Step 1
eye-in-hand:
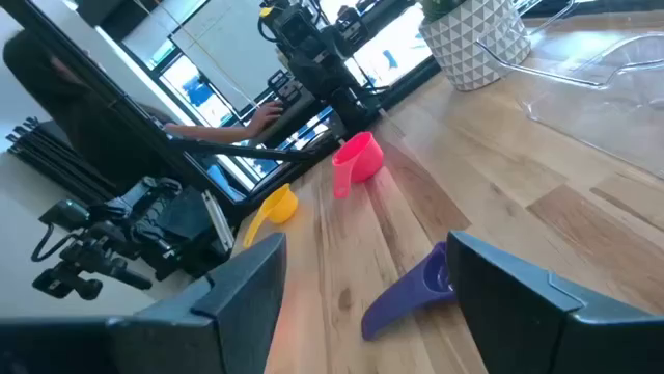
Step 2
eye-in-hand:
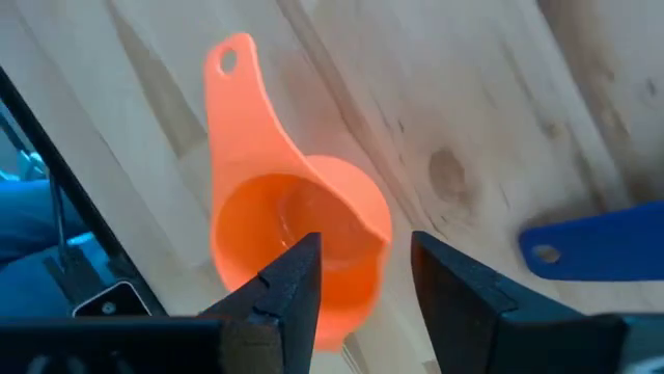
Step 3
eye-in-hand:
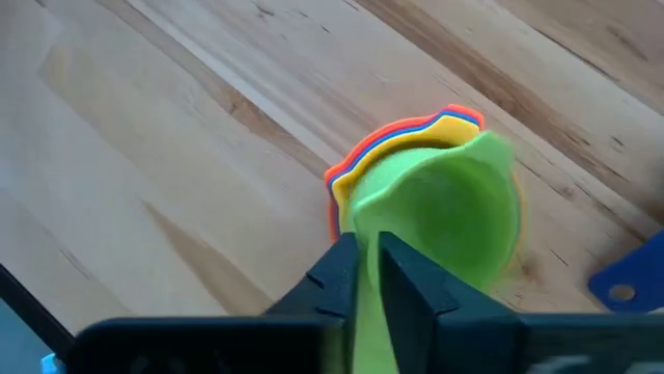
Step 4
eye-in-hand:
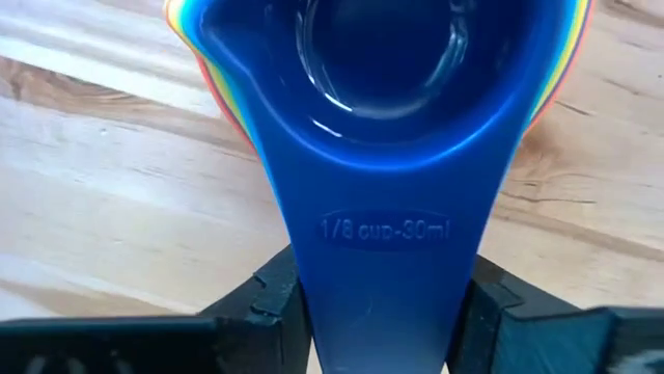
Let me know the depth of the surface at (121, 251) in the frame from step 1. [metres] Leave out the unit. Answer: 0.798
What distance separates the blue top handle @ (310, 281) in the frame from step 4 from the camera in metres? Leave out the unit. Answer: 0.074
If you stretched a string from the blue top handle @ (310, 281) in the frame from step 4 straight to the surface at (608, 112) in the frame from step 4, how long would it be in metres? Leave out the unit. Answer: 0.130
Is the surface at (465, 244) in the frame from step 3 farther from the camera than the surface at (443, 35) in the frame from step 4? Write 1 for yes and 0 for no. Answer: 1
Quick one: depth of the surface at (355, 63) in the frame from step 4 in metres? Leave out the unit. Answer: 0.069
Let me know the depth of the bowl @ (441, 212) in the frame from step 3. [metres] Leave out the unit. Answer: 0.135
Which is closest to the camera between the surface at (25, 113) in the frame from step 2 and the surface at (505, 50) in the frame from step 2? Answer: surface at (505, 50) in the frame from step 2
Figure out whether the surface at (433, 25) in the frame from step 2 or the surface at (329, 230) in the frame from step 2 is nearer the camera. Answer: surface at (433, 25) in the frame from step 2
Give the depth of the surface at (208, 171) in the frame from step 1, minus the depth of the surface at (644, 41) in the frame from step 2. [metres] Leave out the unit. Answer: 0.652
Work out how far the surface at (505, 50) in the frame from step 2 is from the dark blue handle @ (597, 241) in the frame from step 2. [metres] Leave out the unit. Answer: 0.093
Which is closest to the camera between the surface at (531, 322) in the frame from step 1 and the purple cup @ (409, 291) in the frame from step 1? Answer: surface at (531, 322) in the frame from step 1
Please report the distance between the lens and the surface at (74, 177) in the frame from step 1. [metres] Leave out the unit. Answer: 2.550
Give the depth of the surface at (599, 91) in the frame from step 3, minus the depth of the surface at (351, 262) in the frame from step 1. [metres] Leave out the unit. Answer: -0.227
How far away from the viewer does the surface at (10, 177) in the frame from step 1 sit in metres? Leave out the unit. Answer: 2.312
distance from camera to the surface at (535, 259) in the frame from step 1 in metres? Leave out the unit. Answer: 0.259
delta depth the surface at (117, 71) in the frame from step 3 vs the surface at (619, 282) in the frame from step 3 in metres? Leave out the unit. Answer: 0.062
